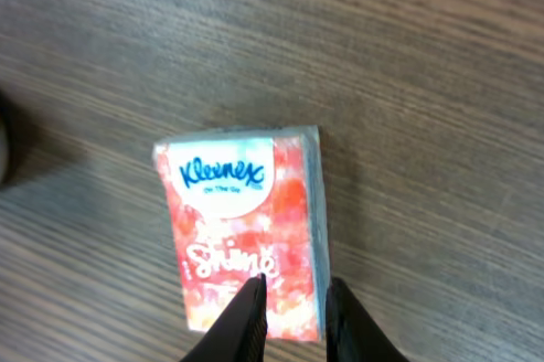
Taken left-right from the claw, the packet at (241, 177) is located 17 mm to the left.
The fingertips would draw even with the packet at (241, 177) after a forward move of 26 mm.
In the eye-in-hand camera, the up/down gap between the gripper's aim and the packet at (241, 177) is 22 mm up.
